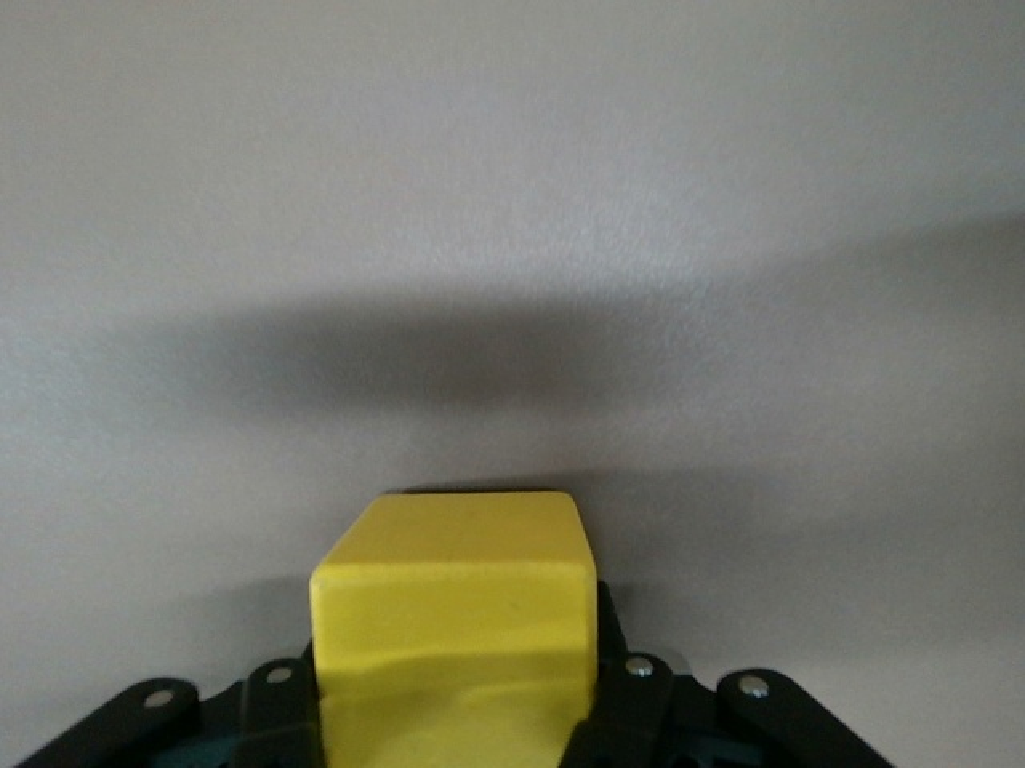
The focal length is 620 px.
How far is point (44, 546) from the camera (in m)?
0.169
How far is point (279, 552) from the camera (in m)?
0.166
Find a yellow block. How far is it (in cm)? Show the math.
Position in the image: (454, 599)
Edge pixels: (313, 634), (595, 628)
Size in the image = √((595 - 313)² + (634 - 628)²) = 282 px
Actual size ≈ 5.1 cm
Depth = focal length · actual size / size in the image = 620 · 5.1 / 282 = 11.2 cm
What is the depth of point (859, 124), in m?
0.152
